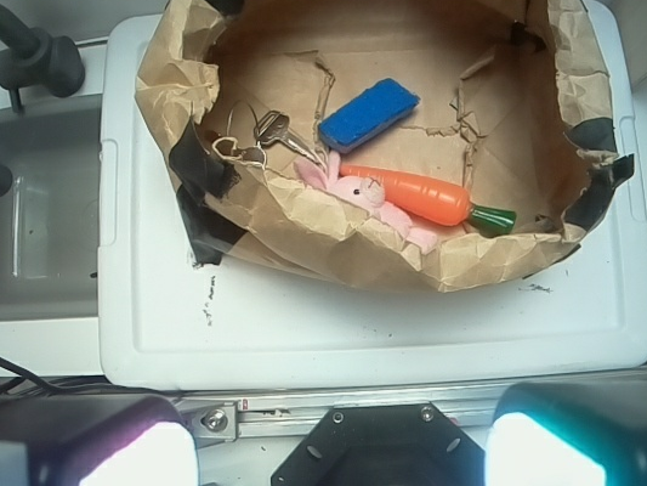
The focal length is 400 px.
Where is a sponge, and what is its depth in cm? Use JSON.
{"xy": [368, 114], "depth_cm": 28.1}
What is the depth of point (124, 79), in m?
0.31
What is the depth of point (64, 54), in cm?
30.5
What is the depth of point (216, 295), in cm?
28.7
